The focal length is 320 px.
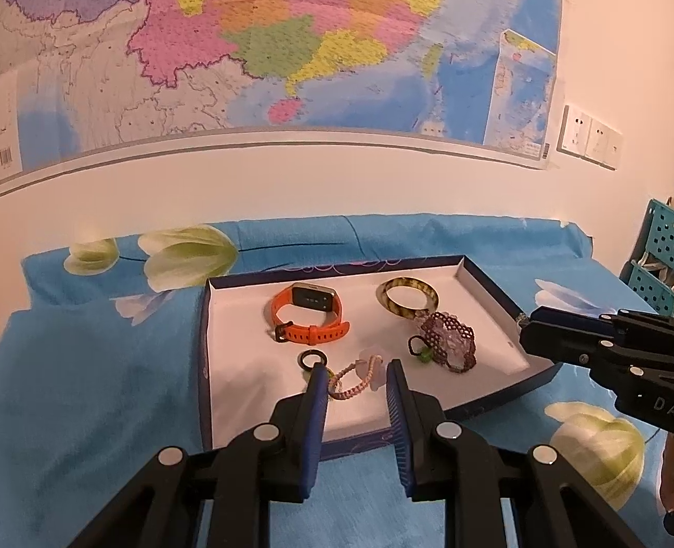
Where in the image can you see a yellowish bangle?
(407,295)

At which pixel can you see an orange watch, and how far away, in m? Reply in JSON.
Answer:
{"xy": [308, 313], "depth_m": 0.306}

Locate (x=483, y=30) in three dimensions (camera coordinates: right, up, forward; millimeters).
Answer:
(188, 330, 301)

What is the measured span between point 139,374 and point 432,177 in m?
0.413

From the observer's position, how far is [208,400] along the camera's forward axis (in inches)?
7.60

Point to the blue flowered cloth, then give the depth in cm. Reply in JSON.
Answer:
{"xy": [92, 370], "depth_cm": 21.4}

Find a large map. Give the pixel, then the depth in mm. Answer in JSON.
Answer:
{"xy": [259, 48], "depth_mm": 272}

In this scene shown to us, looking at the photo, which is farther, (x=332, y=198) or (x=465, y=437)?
(x=332, y=198)

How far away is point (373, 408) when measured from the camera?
223mm

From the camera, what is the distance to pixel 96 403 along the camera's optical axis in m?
0.188

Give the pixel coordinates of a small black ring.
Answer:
(312, 358)

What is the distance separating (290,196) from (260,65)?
0.534 feet

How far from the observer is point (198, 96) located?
284mm

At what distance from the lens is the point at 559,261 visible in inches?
18.09

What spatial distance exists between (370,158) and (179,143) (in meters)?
0.229

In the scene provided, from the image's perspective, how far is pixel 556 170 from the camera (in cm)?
45.7

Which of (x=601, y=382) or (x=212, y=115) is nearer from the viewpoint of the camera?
(x=601, y=382)

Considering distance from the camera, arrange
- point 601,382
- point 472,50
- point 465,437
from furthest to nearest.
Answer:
point 472,50 > point 601,382 > point 465,437

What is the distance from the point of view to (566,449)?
0.593 ft

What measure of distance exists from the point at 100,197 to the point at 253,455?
1.253 feet

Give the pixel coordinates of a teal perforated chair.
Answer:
(670, 245)

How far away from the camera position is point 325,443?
0.551ft

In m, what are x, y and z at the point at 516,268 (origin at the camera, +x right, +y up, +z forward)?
(0.261, 0.011, 0.415)
